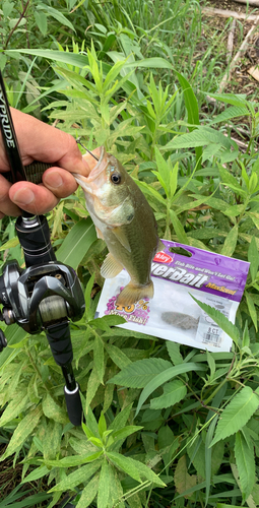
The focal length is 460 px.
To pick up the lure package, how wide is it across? Best guess: 0.125 metres.
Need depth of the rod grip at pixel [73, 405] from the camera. Depth: 0.509 metres.
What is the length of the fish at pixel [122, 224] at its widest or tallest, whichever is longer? 0.160 metres.
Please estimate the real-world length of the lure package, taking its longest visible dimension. 0.176 metres end to end.
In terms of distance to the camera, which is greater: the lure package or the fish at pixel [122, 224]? The lure package, I'd say.
